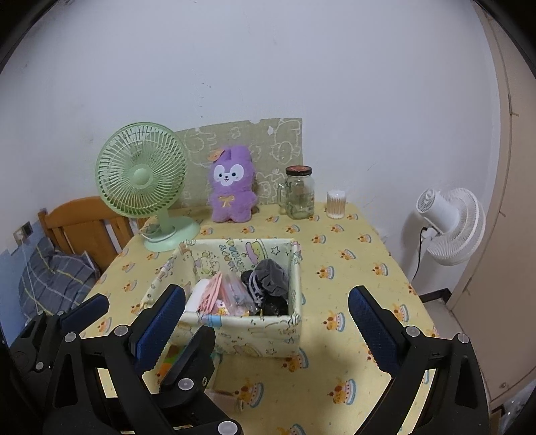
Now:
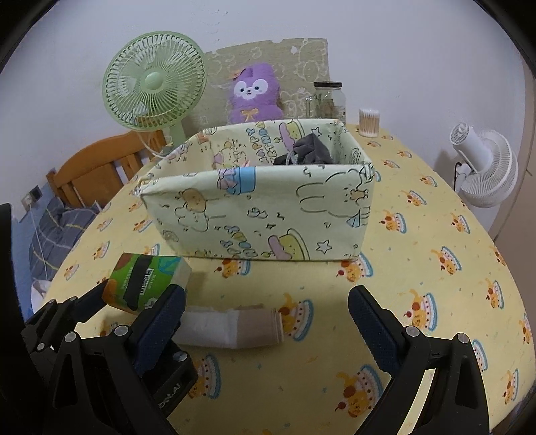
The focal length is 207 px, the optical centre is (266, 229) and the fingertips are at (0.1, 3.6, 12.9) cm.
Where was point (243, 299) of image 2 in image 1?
[217, 384]
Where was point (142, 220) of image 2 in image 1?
[137, 303]
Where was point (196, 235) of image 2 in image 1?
[185, 339]
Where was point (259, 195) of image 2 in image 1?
[225, 329]
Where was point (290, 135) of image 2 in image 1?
[254, 252]
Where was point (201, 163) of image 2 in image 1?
[184, 270]
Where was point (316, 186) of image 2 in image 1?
[260, 328]
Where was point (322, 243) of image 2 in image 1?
[269, 349]
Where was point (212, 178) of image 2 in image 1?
[194, 318]
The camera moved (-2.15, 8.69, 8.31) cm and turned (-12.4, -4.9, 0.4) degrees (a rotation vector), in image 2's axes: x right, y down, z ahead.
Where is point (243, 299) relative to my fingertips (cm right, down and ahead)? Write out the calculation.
Match in image 1: (217, 384)
Lens distortion: too large to triangulate
Depth ≈ 17.2 cm
Right of the camera ≈ -2.0 cm
Down from the camera ≈ 6.1 cm
Offset = (right, down, depth) - fingertips = (-2.0, 6.1, 17.2) - (0.1, 3.6, 12.9) = (-2.1, 2.5, 4.3) cm
Between the fingers? no
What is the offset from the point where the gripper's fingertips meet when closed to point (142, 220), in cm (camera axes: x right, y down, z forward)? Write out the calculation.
Match in image 1: (137, 303)
Lens distortion: too large to triangulate
Depth ≈ 29.2 cm
Right of the camera ≈ -20.2 cm
Down from the camera ≈ -1.5 cm
Offset = (right, down, depth) - fingertips = (-20.2, -1.5, 29.2) - (0.1, 3.6, 12.9) = (-20.3, -5.1, 16.3) cm
Between the fingers? no
